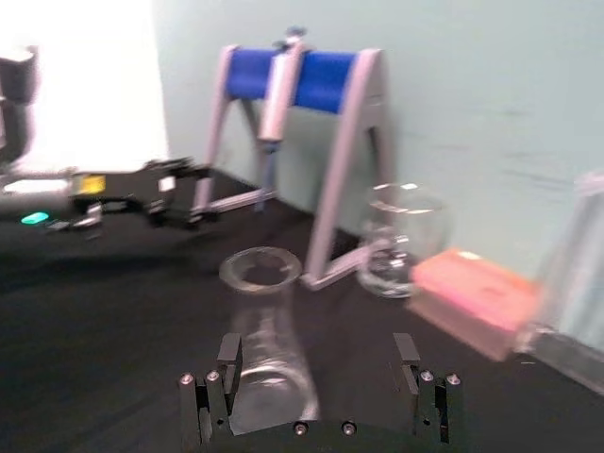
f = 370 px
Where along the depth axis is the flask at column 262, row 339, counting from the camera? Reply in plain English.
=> 23.8 centimetres or so.
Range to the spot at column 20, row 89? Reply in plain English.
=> The spot at column 20, row 89 sits about 28.7 centimetres away.
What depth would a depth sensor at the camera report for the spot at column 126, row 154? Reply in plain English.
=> Approximately 108.2 centimetres.
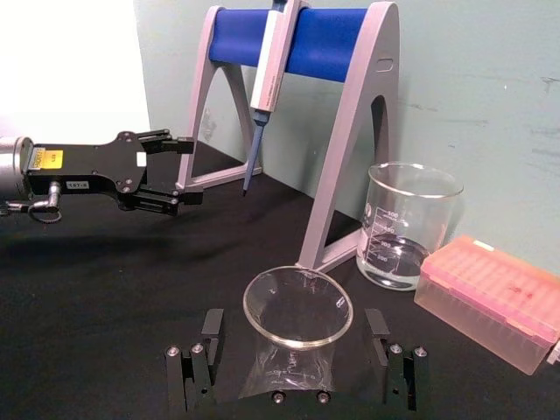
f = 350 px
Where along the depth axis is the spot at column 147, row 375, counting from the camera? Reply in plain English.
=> 26.9 centimetres or so.
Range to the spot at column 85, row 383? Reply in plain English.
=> The spot at column 85, row 383 sits about 26.0 centimetres away.
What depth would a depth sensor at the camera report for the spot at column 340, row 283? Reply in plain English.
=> Approximately 38.3 centimetres.
